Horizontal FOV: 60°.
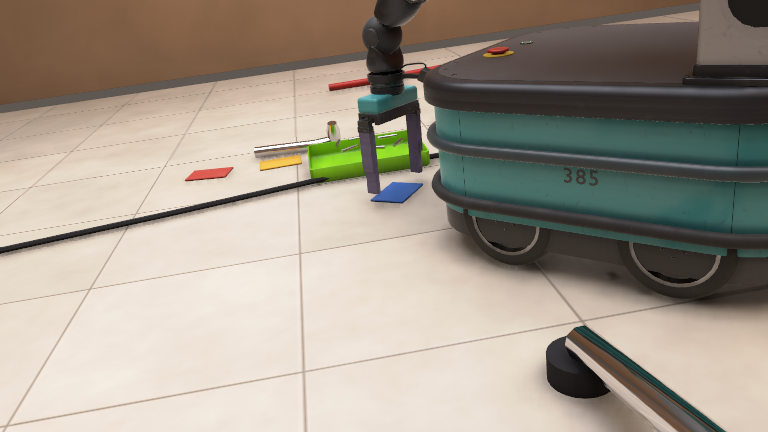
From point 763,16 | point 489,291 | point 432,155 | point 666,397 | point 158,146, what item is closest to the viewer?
point 666,397

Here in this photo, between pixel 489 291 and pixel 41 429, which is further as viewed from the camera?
pixel 489 291

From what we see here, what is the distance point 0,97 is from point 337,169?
2357 mm

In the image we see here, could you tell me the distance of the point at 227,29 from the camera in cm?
304.2

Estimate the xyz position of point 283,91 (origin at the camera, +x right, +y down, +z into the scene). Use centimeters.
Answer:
(-37.5, -46.4, 246.0)

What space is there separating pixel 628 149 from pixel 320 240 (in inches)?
21.41

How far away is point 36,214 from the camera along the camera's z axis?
1.459 m

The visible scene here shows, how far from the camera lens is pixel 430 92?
932 mm

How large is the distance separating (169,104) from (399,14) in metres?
1.617

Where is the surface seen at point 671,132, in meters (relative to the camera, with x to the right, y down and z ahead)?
(0.323, -0.094, 0.742)

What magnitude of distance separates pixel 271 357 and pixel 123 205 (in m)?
0.786

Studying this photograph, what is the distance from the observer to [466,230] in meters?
0.985

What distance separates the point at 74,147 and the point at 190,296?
4.163ft

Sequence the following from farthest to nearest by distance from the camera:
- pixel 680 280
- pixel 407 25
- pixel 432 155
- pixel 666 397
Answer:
1. pixel 407 25
2. pixel 432 155
3. pixel 680 280
4. pixel 666 397

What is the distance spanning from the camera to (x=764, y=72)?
67.4 centimetres

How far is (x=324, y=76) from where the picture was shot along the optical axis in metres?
2.652

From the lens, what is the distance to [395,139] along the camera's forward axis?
1600mm

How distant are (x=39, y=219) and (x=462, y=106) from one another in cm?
101.8

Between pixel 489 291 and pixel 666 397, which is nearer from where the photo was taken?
pixel 666 397

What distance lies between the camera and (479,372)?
73.5cm

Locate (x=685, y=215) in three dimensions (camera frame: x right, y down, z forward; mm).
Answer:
(351, -1, 767)

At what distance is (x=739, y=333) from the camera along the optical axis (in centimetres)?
74.1

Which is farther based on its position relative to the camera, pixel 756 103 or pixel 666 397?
pixel 756 103
